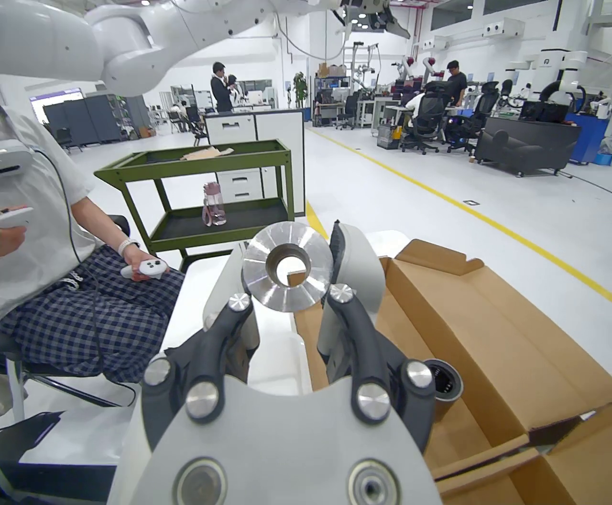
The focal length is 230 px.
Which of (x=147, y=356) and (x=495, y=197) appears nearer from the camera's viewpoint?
(x=147, y=356)

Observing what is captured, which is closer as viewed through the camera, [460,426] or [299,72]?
[460,426]

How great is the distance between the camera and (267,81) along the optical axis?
19.023 feet

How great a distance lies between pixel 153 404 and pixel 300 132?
1.969m

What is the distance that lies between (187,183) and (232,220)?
2179mm

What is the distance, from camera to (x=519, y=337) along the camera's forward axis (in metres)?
0.359

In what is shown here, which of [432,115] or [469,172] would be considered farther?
[432,115]

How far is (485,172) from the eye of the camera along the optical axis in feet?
9.137

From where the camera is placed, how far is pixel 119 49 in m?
0.317

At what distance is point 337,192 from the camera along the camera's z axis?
249.6 cm

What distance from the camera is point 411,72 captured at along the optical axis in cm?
416.8

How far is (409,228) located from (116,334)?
1.858m

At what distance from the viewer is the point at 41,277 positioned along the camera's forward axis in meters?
0.519

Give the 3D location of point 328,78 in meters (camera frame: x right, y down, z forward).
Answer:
(0.813, -4.031, 5.441)

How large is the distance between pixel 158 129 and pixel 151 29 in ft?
21.464

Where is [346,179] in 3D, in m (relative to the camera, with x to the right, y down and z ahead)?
(0.630, -0.782, 2.803)

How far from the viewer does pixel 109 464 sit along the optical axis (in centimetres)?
43.2

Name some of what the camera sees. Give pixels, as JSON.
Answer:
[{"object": "silver metal ring", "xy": [287, 274]}]
